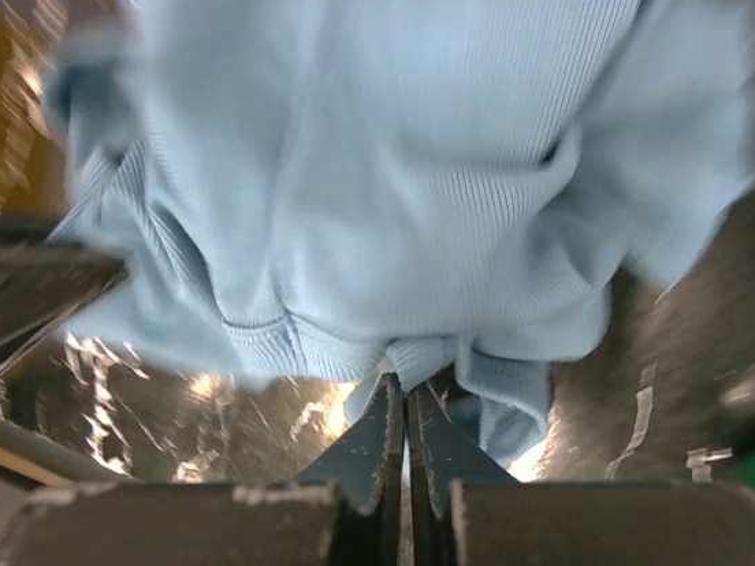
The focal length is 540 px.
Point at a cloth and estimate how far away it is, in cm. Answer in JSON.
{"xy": [408, 178], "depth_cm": 16.0}
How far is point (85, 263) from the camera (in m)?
0.17
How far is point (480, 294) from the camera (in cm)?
16.4
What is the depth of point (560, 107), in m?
0.15
